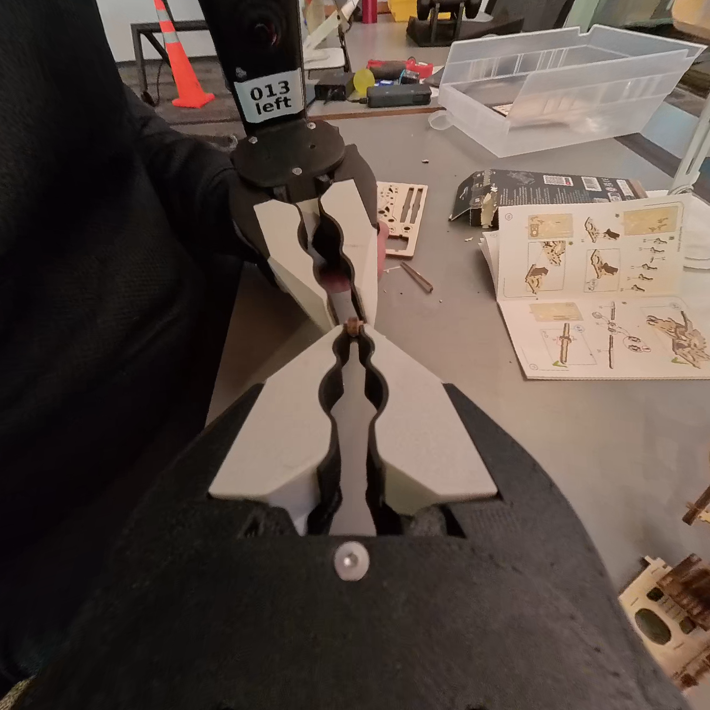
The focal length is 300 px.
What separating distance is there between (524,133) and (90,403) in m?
0.61

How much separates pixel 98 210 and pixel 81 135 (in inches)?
1.63

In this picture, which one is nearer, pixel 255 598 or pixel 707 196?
pixel 255 598

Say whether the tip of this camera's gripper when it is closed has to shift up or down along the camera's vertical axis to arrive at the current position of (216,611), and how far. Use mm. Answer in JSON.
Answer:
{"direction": "down", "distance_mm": 52}

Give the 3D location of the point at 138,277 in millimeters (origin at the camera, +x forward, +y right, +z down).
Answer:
(219, -160, -57)

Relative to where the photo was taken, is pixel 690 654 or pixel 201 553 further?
pixel 690 654

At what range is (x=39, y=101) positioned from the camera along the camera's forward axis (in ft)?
0.50

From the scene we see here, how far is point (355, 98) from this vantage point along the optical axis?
0.64 metres

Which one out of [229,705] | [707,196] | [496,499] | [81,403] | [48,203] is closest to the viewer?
[229,705]

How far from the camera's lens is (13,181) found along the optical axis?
0.15 m

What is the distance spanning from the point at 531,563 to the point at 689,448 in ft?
0.81

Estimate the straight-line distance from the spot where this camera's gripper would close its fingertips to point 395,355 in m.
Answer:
0.05

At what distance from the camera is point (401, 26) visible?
3.663ft

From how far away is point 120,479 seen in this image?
0.678 ft

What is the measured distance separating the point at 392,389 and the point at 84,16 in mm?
281

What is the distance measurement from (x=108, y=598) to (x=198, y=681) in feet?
0.07

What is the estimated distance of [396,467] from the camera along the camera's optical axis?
69mm

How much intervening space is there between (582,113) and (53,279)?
658mm

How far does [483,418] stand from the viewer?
83 mm

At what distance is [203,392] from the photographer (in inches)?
9.63

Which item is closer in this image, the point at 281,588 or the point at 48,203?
the point at 281,588

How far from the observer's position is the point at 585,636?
0.137 feet

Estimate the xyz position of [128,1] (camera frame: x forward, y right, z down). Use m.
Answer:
(3.286, -2.503, -3.898)

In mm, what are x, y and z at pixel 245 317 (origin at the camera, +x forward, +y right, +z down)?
(289, -106, -36)

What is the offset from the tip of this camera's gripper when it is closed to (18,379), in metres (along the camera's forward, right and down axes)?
(0.008, -0.182, 0.028)

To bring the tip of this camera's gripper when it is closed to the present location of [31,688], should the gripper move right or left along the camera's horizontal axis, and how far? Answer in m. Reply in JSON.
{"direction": "left", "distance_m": 0.045}

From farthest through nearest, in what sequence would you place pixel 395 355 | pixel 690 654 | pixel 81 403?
pixel 81 403 → pixel 690 654 → pixel 395 355
